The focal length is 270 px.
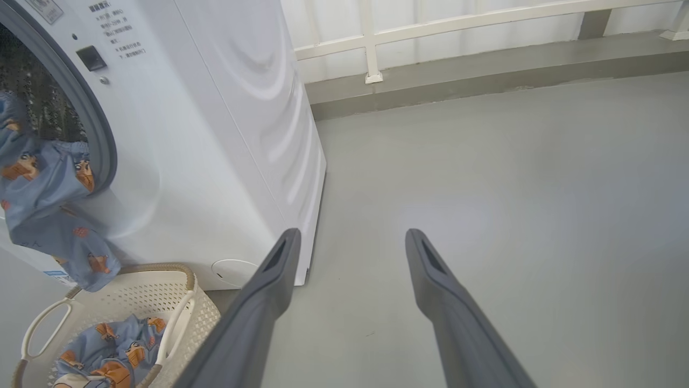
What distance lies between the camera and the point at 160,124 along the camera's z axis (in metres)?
0.264

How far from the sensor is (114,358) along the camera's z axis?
38.9 centimetres

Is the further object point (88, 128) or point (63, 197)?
point (63, 197)

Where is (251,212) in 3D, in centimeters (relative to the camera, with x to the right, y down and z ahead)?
(-12.4, 2.8, 34.8)

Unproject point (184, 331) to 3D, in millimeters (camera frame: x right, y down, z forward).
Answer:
(-226, 198, 362)

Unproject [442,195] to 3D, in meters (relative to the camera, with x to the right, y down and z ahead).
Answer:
(0.217, 0.009, 0.586)

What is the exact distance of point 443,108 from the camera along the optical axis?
0.834 meters

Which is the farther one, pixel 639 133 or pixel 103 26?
pixel 639 133

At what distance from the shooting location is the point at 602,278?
383 mm

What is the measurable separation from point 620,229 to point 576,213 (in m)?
0.066

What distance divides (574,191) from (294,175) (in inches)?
21.58

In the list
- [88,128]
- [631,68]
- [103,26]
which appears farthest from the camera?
[631,68]

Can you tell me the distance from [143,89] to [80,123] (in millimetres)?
179

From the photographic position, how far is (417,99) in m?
0.868

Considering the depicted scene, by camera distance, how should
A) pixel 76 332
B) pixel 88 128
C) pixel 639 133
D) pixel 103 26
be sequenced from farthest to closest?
pixel 639 133 → pixel 76 332 → pixel 88 128 → pixel 103 26

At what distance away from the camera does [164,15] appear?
216mm

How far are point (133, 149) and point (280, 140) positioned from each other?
196mm

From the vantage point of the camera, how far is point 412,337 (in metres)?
0.396

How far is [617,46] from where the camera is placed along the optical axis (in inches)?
30.81

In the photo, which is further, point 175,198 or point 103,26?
point 175,198

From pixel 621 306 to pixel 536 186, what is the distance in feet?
0.852

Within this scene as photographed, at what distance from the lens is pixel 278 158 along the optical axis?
1.382 ft

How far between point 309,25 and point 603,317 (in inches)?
38.47
